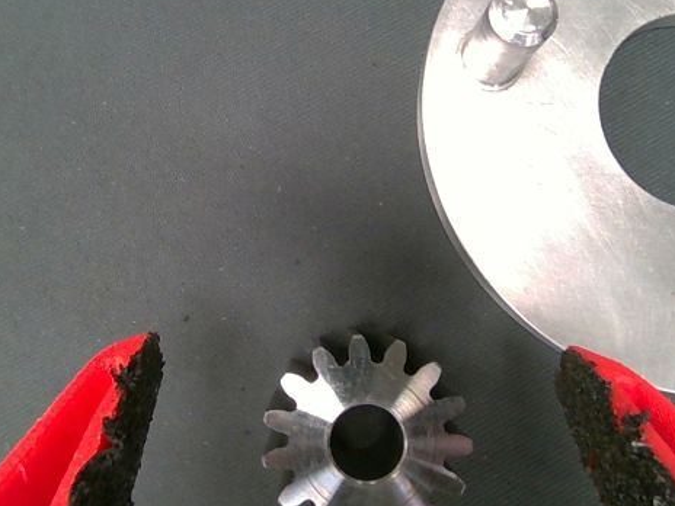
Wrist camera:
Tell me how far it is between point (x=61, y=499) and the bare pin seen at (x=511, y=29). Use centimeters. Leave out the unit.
11.3
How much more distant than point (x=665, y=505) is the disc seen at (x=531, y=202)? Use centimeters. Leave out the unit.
6.7
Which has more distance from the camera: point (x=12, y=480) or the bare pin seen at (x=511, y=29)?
bare pin seen at (x=511, y=29)
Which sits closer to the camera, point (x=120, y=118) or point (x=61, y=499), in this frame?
point (x=61, y=499)
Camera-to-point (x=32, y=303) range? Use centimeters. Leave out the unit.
13.8
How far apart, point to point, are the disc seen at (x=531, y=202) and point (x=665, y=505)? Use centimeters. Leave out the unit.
8.0
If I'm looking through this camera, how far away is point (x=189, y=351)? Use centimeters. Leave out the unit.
13.9
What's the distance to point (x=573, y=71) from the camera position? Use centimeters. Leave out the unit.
14.2
